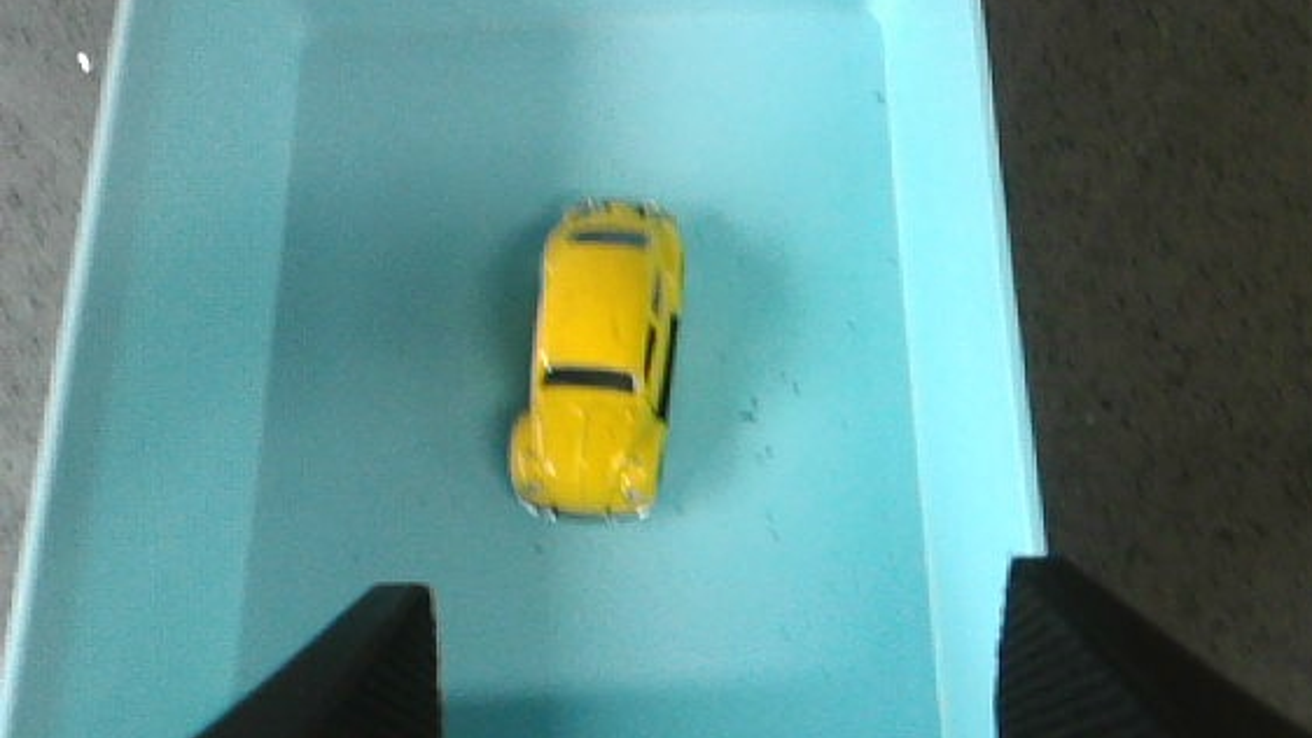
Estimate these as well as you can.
the small rounded toy beetle car - width = 4.2 cm
the shallow rectangular plastic box camera depth = 33.8 cm
the small rounded toy beetle car len = 10.2 cm
depth of the small rounded toy beetle car = 34.3 cm
